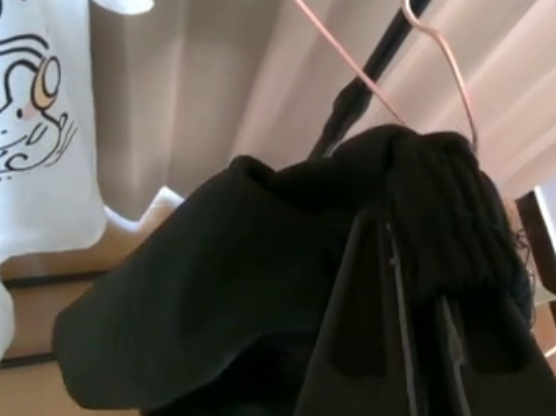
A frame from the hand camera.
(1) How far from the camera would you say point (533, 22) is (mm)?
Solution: about 846 mm
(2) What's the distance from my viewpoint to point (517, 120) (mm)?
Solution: about 1158 mm
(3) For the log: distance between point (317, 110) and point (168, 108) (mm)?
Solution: about 275 mm
